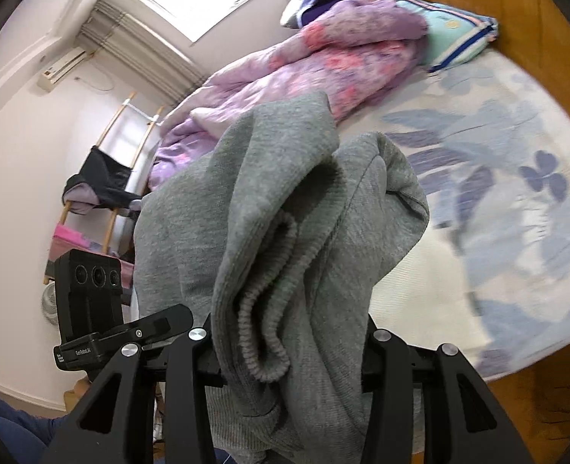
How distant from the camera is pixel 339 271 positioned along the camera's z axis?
8.1cm

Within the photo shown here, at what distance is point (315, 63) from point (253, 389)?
84.6cm

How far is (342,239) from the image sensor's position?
0.271ft

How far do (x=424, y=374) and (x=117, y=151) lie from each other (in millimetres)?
2973

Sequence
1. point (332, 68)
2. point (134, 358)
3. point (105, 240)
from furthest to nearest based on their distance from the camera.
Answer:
point (105, 240) → point (332, 68) → point (134, 358)

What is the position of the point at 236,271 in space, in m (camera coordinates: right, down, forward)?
(-0.015, 0.012, 0.069)

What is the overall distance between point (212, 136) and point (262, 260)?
3.506ft

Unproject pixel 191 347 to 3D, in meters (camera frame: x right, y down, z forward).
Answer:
(-0.033, 0.040, 0.071)

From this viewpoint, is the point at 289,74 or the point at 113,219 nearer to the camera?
the point at 289,74

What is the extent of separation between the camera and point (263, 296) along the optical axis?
74 millimetres

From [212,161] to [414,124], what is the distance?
63.7cm

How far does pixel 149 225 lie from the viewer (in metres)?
0.131

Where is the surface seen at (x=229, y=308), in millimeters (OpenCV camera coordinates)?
(-18, 25, 71)

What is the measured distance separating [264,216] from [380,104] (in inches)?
29.59

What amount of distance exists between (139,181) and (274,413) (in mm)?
2745

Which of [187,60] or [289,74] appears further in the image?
[187,60]

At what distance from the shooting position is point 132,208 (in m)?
1.730

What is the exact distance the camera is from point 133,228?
1804 mm

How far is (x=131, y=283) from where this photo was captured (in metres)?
1.593

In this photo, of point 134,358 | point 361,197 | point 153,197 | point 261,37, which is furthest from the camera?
point 261,37

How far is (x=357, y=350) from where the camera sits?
0.231 feet

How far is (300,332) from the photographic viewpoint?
2.88 inches

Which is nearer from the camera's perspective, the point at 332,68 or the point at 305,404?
the point at 305,404
